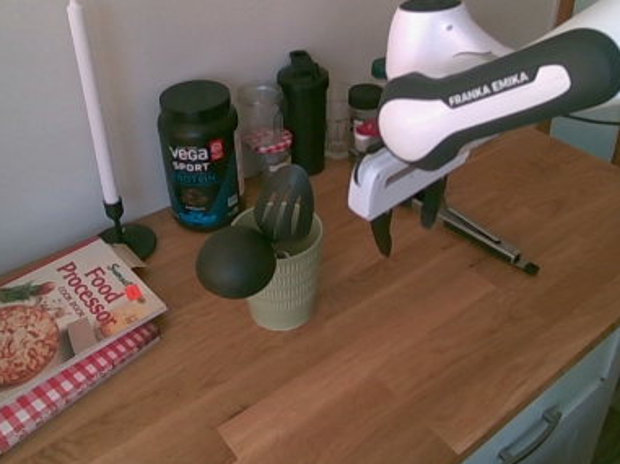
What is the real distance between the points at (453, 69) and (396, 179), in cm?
19.3
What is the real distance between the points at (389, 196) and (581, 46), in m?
0.356
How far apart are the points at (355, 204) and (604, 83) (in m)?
0.368
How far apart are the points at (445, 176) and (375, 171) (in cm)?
16.4
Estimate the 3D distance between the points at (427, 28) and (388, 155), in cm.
16.5
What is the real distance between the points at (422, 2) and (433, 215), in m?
0.325
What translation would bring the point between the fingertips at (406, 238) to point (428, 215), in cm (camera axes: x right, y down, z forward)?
3.3, -3.1, 0.6
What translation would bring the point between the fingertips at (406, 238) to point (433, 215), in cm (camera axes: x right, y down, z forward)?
3.9, -3.2, 0.1
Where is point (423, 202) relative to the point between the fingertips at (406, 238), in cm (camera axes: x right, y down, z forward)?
2.6, -5.0, 0.4
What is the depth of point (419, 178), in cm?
82.1
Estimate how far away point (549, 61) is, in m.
0.503
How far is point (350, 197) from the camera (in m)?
0.793
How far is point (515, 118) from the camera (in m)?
0.539
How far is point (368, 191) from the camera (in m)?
0.764
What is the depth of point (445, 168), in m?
0.853
